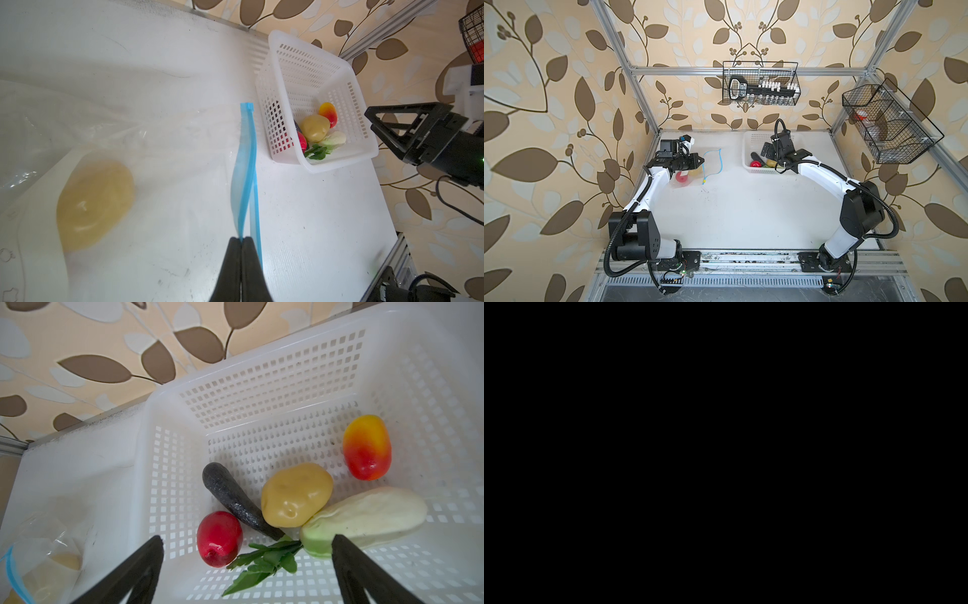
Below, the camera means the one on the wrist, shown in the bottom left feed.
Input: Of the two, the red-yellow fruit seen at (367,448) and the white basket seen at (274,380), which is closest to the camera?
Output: The red-yellow fruit.
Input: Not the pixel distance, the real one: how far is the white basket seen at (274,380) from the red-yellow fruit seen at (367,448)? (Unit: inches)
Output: 5.6 inches.
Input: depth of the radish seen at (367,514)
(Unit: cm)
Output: 17.7 centimetres.
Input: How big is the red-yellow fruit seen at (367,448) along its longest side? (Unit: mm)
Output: 74 millimetres.
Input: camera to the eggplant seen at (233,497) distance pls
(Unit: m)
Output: 0.233 metres.
